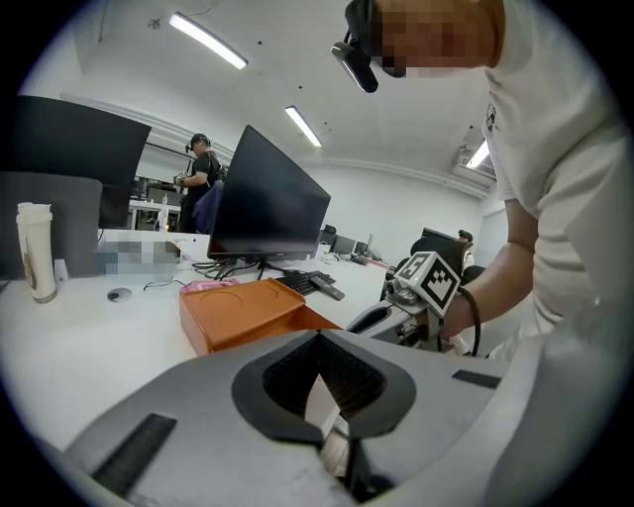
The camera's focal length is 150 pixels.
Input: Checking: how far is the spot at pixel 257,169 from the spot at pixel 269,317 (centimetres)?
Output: About 39.3 centimetres.
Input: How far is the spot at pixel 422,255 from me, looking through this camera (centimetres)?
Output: About 20.2 centimetres.
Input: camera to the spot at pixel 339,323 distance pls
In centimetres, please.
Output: About 44.1 centimetres.
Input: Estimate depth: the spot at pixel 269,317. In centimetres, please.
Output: About 27.5 centimetres.
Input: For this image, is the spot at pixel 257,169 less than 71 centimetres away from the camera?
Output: Yes.
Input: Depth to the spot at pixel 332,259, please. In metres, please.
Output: About 1.461 metres.
